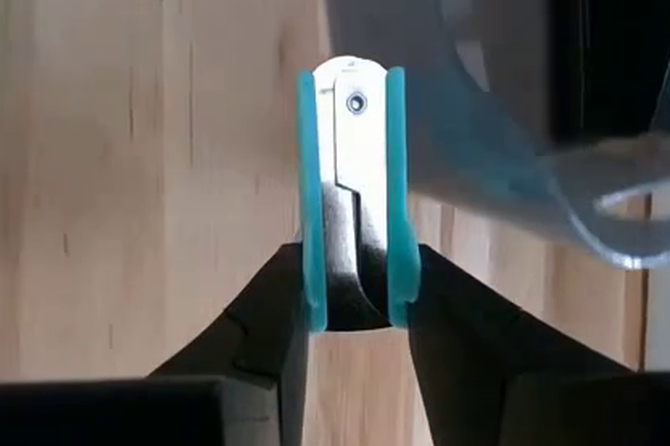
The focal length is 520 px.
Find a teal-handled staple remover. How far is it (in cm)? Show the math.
Pixel: (361, 256)
Edges: (350, 56), (365, 329)
Size in pixels = sqrt((365 - 350)**2 + (329 - 56)**2) = 273 px
Physical size ~ 5.6 cm
Depth = focal length * physical size / size in pixels = 520 * 5.6 / 273 = 10.7 cm
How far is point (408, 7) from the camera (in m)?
0.167
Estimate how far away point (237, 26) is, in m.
0.148
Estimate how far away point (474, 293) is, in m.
0.081
